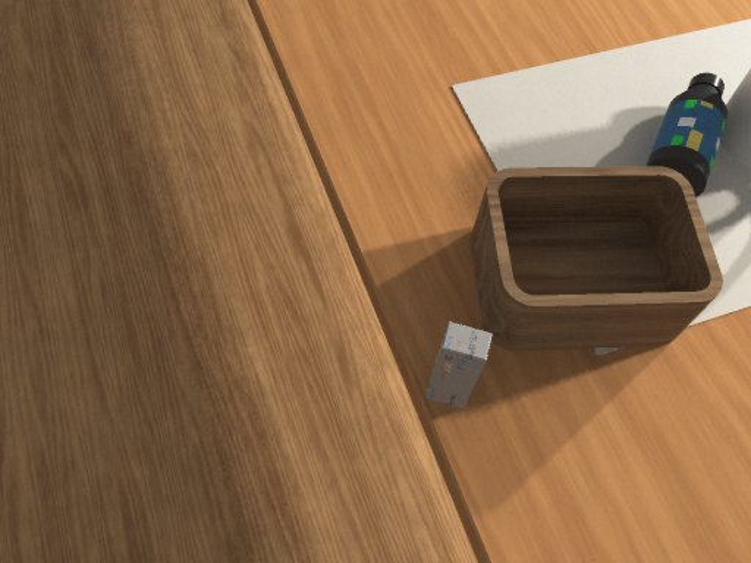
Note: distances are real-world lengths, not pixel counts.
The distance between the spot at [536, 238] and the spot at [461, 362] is 0.173 metres.
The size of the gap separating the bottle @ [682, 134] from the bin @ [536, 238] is 0.035 metres.
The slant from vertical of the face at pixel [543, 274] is 90 degrees.
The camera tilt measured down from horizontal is 60 degrees.
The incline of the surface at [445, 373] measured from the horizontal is 90 degrees.
